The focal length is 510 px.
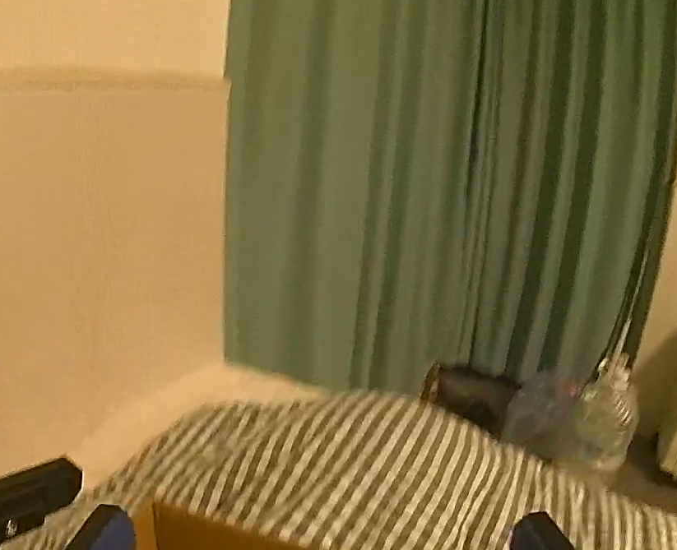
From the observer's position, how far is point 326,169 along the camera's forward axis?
1.299 metres

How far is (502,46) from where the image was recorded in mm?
2166

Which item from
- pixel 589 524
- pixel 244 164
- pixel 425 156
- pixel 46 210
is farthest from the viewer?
pixel 425 156

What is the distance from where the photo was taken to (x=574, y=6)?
1.938m

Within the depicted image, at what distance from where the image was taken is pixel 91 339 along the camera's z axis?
0.729 meters

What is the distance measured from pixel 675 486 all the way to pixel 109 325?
2089 millimetres

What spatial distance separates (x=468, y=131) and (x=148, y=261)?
1780mm

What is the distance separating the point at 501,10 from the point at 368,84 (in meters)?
1.240

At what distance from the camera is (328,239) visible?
1.370 metres

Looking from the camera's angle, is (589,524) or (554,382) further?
(554,382)

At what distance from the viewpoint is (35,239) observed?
61.6cm

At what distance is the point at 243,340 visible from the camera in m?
1.161

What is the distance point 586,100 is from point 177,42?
1.932m

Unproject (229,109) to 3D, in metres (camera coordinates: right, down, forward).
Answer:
(-0.201, -0.321, 0.919)

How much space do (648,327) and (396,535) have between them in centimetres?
207.7

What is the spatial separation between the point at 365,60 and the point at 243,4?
53.3cm

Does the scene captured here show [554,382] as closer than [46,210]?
No

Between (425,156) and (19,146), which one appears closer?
(19,146)

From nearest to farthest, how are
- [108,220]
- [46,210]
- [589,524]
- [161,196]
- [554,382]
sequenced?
[589,524], [46,210], [108,220], [161,196], [554,382]

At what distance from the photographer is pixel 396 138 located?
1.596 metres

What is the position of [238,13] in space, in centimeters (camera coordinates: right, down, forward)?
(-18.6, -52.0, 88.8)

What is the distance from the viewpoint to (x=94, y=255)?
2.336ft

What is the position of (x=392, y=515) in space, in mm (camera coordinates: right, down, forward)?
(56, 235, 459)
